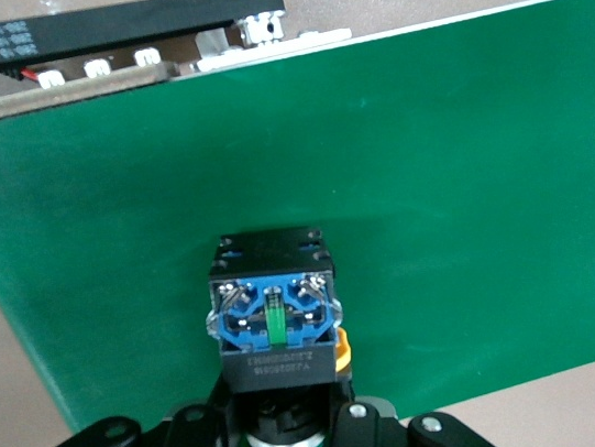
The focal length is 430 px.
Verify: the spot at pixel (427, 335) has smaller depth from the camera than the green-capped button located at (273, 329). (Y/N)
N

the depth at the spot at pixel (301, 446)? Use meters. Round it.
about 0.13 m

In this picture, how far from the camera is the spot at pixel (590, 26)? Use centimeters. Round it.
about 13 cm

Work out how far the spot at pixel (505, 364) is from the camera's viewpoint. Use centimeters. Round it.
about 17 cm

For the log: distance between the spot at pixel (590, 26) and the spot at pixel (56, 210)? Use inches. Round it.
about 7 in

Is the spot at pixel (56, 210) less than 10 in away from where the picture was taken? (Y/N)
Y

